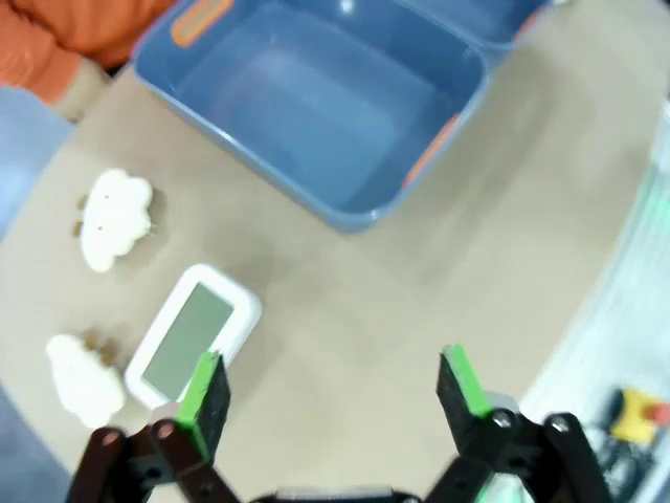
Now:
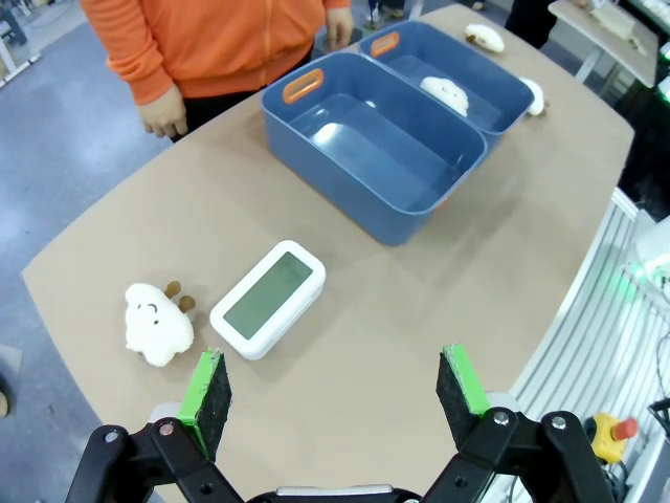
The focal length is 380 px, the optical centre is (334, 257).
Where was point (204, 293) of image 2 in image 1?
[128, 332]
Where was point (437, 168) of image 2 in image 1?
[418, 98]
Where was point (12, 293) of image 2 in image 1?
hidden
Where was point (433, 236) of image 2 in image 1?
[417, 206]
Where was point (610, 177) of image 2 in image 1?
[659, 89]
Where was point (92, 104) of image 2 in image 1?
hidden
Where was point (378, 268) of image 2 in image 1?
[337, 268]
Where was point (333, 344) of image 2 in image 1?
[285, 380]
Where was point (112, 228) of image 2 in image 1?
[29, 258]
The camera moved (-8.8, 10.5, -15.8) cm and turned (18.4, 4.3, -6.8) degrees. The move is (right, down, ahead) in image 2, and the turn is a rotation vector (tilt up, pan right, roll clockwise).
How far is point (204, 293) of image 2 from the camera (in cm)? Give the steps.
Match in image 1: (128, 332)
Lens distortion: too large to triangulate
Estimated depth ≈ 45.1 cm
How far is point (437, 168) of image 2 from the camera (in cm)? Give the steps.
Match in image 1: (418, 98)
Lens distortion: too large to triangulate
Estimated depth ≈ 56.1 cm
